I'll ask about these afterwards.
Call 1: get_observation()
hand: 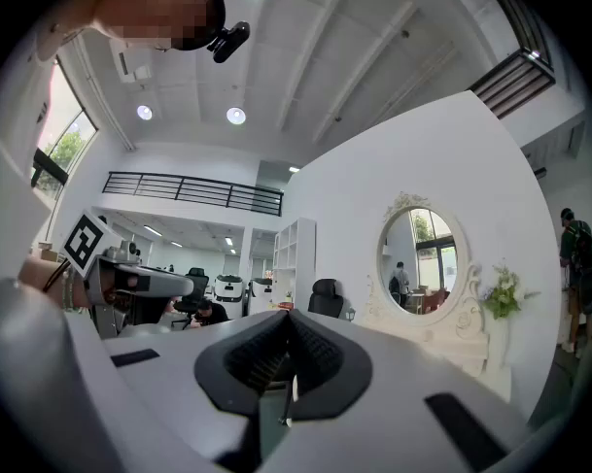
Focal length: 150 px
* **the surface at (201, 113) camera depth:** 3.38 m
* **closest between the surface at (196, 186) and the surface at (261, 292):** The surface at (261, 292)
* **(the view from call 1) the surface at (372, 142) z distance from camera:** 1.06 m
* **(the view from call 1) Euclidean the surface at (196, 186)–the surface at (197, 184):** 0.07 m
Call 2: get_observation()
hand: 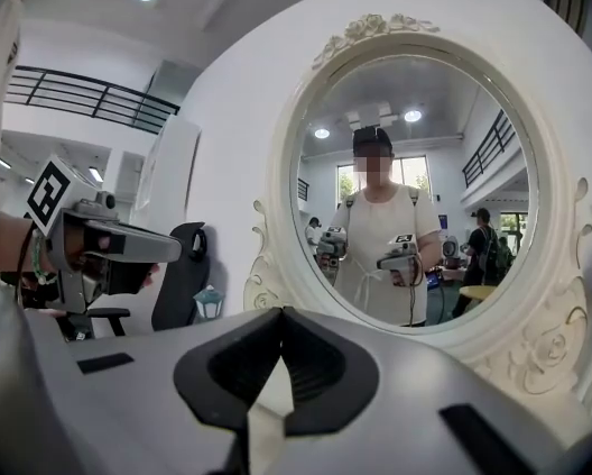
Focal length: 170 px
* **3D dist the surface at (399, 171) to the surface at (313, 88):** 0.28 m
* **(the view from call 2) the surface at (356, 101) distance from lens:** 0.29 m
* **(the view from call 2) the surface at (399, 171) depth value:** 0.26 m
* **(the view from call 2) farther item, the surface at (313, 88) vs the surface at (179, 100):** The surface at (179, 100)
